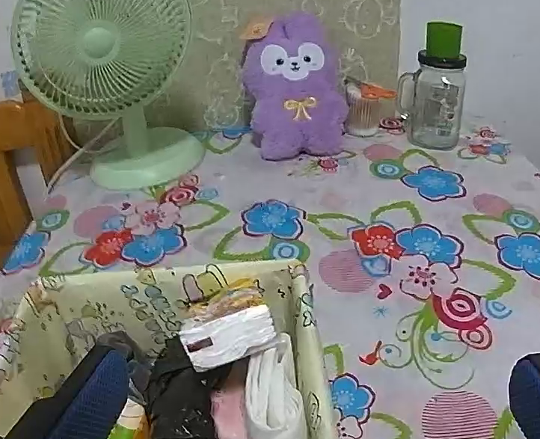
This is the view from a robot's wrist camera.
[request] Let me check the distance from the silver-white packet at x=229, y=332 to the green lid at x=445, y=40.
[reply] 528 mm
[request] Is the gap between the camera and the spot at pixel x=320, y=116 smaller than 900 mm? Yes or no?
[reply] yes
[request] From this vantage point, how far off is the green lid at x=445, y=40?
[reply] 573 mm
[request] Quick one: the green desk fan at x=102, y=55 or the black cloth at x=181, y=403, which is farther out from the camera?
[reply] the green desk fan
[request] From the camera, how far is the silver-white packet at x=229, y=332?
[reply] 234 mm
